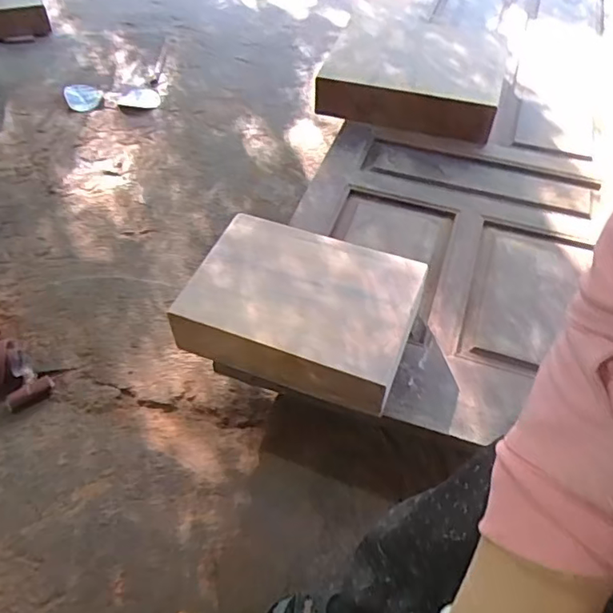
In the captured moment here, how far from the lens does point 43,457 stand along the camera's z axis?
1.204 metres

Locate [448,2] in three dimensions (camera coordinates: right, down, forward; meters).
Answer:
(0.550, -1.178, 2.125)

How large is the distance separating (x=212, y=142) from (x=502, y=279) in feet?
4.184

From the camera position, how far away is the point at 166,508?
3.720 feet

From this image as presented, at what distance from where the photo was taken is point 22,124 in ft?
7.023

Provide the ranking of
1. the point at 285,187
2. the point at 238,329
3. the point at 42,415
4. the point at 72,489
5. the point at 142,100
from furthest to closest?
the point at 142,100 → the point at 285,187 → the point at 42,415 → the point at 72,489 → the point at 238,329

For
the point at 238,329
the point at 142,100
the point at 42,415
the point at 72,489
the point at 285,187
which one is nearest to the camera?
the point at 238,329

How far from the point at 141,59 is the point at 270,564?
7.772ft

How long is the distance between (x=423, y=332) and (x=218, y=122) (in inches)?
55.81

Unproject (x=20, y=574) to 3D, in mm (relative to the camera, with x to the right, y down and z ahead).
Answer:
(-543, 508, 1043)

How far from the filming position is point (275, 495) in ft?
3.774

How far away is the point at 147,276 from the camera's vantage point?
1.597 metres

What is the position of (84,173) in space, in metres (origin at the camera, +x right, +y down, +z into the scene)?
(-0.785, -0.471, 1.941)

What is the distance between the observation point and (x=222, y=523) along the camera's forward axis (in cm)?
111.1

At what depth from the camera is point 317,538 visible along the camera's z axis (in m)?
1.089

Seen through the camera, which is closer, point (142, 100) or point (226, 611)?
point (226, 611)

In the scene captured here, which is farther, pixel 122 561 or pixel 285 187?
pixel 285 187

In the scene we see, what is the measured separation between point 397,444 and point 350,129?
0.934m

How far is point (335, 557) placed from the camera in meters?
1.063

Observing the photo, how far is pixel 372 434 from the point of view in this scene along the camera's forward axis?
123.8 cm

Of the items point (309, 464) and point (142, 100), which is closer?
point (309, 464)

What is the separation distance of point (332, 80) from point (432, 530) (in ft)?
4.456

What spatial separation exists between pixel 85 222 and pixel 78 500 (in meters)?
0.940
